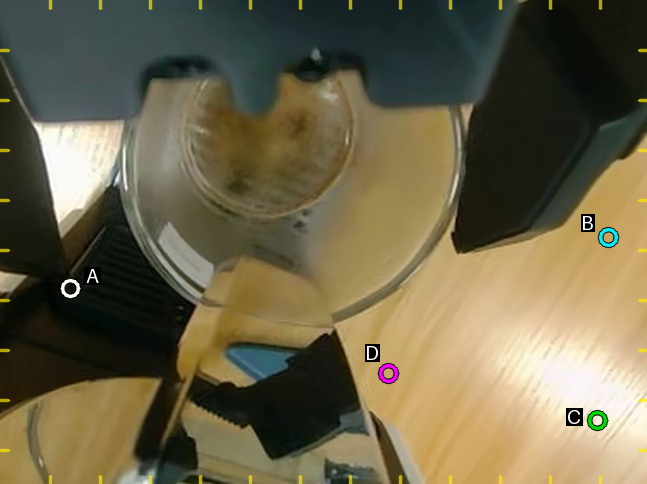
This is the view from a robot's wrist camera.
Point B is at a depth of 0.252 m.
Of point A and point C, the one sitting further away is point C.
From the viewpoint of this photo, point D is 0.260 m away.
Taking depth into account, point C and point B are 0.107 m apart.
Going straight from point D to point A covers 0.185 m.
